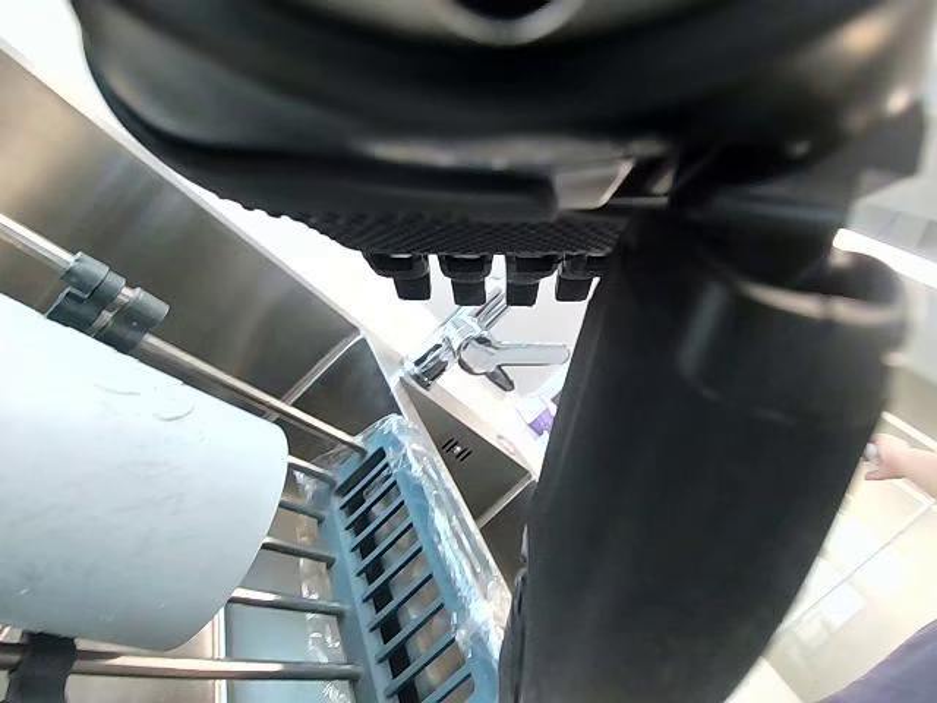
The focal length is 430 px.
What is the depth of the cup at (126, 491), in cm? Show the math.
Real span ≈ 7.4 cm
Edges: (102, 642), (146, 367)
Span in the image = √((146 − 102)² + (642 − 367)²) = 278 px
Distance = focal length × real span / span in the image = 430 × 7.4 / 278 = 11.4 cm
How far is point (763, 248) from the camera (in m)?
0.047
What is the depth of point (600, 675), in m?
0.062
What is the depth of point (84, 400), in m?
0.109
